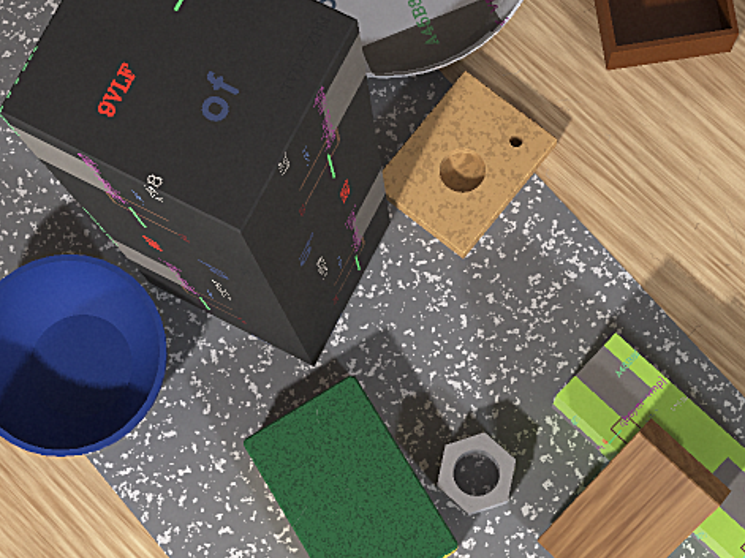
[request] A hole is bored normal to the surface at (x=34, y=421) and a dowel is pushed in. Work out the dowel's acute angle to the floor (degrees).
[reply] 41
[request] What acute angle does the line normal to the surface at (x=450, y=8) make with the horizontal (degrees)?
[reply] 90
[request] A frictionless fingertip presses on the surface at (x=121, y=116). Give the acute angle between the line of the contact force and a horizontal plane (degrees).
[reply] 90
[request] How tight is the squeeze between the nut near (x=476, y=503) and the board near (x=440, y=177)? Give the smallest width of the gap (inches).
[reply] 3
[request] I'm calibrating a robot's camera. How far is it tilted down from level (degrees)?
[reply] 77
